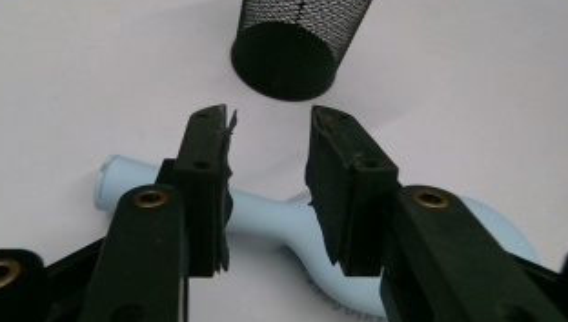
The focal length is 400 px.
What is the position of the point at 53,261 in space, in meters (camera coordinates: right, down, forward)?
(-0.116, 0.051, 0.190)

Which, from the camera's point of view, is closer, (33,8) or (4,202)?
(4,202)

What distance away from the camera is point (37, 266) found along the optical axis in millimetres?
58

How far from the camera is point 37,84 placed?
24.4 cm

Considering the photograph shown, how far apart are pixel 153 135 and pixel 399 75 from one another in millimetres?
206

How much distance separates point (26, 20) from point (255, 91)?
181mm

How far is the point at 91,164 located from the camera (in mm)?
223

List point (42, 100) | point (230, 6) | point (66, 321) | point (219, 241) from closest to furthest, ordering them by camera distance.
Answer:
1. point (66, 321)
2. point (219, 241)
3. point (42, 100)
4. point (230, 6)

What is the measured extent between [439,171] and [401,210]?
22.5cm

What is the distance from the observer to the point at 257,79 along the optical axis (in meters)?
0.28

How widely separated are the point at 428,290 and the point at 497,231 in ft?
0.56

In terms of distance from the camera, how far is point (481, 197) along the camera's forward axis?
28.1 cm

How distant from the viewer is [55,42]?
267 mm

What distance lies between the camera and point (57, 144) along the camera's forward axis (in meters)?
0.22

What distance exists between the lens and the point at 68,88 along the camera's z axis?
0.814 feet

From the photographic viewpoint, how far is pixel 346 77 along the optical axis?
0.32m

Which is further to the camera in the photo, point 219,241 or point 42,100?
point 42,100

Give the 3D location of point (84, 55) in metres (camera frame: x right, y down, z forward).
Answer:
(-0.143, -0.076, 0.267)

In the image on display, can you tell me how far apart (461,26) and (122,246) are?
0.42 m

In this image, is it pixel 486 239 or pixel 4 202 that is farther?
pixel 4 202

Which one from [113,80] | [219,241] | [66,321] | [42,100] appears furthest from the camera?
[113,80]

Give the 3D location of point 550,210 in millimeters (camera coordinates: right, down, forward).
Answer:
(180, 33, 289)

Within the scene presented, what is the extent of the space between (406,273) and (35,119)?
0.24 m
